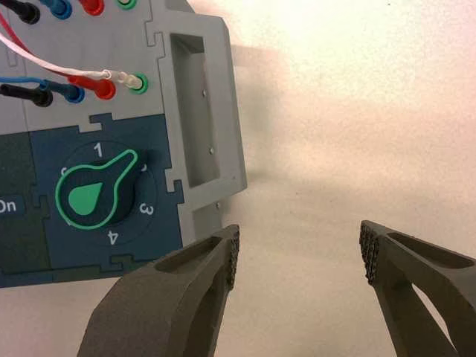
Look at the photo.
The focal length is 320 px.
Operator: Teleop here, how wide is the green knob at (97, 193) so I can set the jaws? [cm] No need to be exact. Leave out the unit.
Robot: 5
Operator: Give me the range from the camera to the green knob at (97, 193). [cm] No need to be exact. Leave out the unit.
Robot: 20
